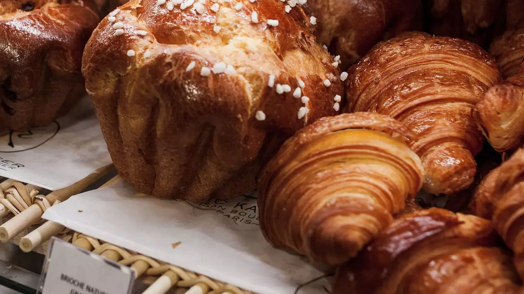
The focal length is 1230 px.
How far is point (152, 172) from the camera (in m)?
0.719
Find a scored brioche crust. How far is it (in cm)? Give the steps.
Location: (206, 79)
Edge pixels: (111, 152), (301, 4)
Size in the image = √((301 - 111)² + (152 - 4)²) = 241 px
Actual size ≈ 13.7 cm
Depth = focal length × actual size / size in the image = 1230 × 13.7 / 241 = 69.9 cm
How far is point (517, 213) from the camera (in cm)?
58.5
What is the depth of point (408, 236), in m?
0.596
